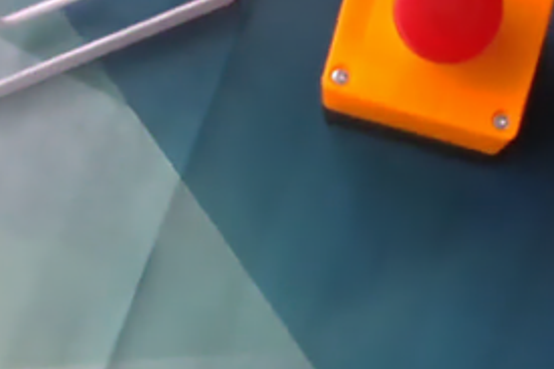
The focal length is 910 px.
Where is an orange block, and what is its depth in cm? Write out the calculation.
Pixel: (422, 21)
Endpoints: (343, 8), (537, 61)
Apparent size = sqrt((537 - 343)**2 + (61 - 8)**2) = 201 px
Physical size ~ 7.8 cm
Depth = focal length * physical size / apparent size = 910 * 7.8 / 201 = 35.3 cm
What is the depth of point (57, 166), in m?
0.414
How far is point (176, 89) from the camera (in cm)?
41.6
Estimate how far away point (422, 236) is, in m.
0.413
